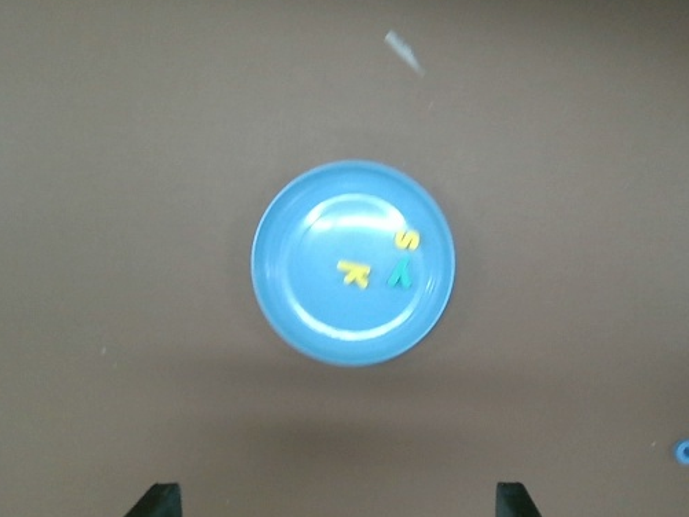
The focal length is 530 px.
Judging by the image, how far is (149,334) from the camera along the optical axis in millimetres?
547

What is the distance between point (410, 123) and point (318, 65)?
107 millimetres

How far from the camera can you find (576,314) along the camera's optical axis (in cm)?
53.6

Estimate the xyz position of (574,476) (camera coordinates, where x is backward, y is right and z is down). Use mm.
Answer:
(-535, 243, 231)

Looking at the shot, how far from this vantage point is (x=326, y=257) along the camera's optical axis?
1.758ft

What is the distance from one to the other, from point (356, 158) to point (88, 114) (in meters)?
0.268

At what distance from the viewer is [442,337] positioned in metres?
0.540

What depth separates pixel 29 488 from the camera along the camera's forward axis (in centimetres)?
54.9

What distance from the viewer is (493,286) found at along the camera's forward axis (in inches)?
21.20

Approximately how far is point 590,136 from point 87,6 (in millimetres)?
515

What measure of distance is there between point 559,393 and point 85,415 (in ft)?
1.604

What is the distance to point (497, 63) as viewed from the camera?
538mm

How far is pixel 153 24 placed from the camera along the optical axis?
54.6cm

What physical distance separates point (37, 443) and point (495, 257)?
0.507m

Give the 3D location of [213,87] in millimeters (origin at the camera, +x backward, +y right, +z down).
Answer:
(-545, -128, -168)

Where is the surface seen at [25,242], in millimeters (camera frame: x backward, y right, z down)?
(-550, -318, -15)

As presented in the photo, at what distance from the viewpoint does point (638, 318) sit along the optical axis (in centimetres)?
53.5

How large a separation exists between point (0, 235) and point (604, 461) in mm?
662
